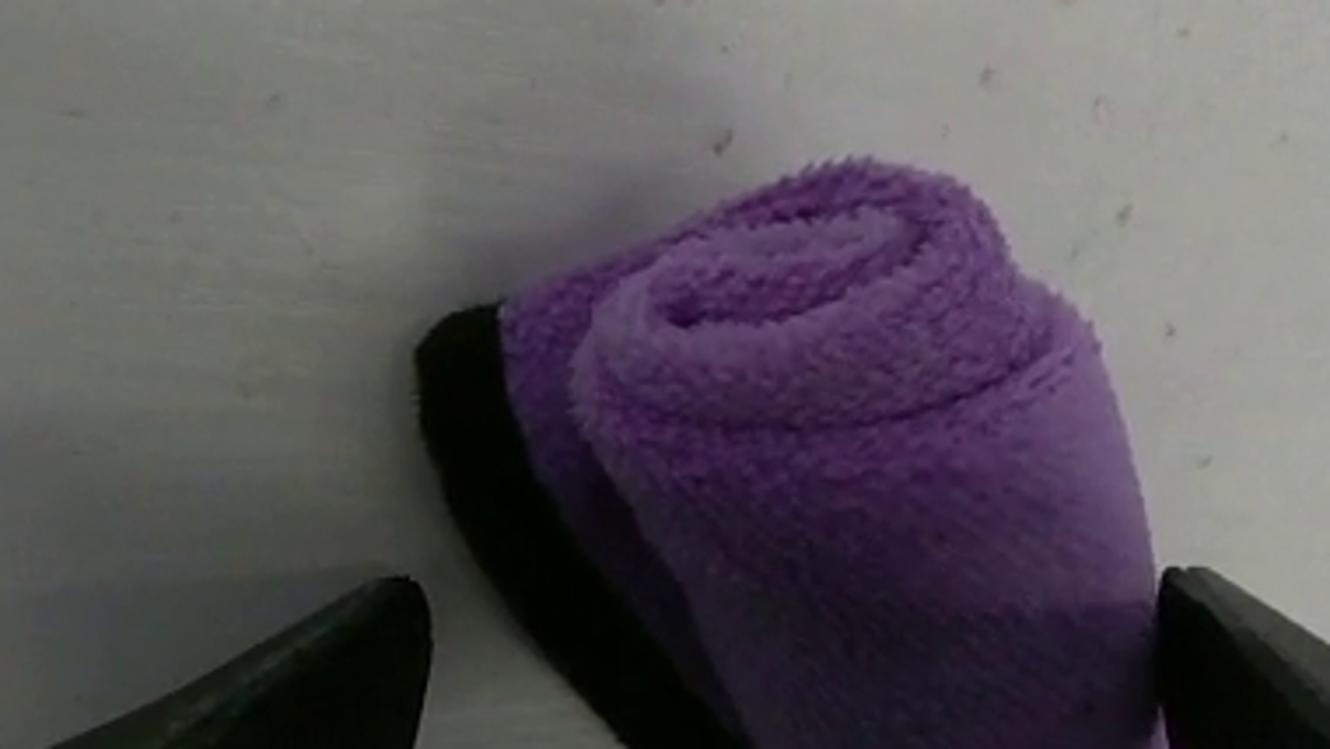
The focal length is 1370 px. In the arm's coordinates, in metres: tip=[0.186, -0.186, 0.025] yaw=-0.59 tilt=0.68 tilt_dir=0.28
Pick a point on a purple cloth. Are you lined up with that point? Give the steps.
Purple cloth: pixel (831, 442)
Spot straight below the gripper: (791, 593)
Gap right in the picture ≈ -0.007 m, after correcting for the viewing angle (in raw pixels, the point is right of the landing spot)
Gap up in the picture ≈ 0.028 m
Picture right, in the arm's axes = (cos(yaw), sin(yaw)) = (cos(-0.59), sin(-0.59)) = (0.831, -0.556)
Picture up, in the arm's axes = (-sin(yaw), cos(yaw)) = (0.556, 0.831)
Move = gap right × picture right + gap up × picture up = -0.007 × (0.831, -0.556) + 0.028 × (0.556, 0.831) = (0.010, 0.027) m
Target = tip + move = (0.186, -0.186) + (0.010, 0.027) = (0.196, -0.159) m
Distance to move = √(0.010² + 0.027²) = 0.029 m
Lined up (within 0.02 m)? 0.029 ≥ 0.02, so no
